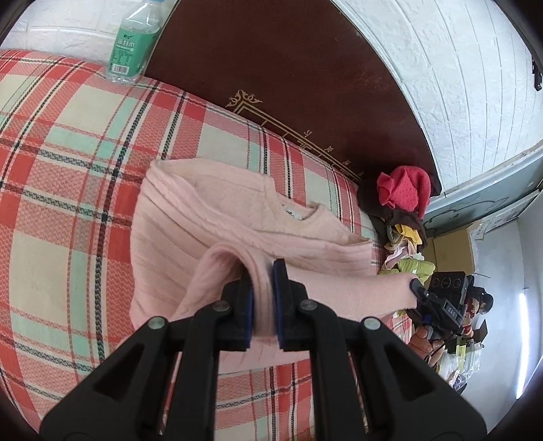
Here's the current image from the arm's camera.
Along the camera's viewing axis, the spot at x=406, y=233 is 18.2 inches out.
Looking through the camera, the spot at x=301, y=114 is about 13.5 inches away.
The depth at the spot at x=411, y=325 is 22.9 inches.
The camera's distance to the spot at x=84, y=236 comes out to 5.7 inches.
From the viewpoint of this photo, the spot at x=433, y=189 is 20.1 inches away.
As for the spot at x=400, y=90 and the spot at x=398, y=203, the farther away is the spot at x=398, y=203.
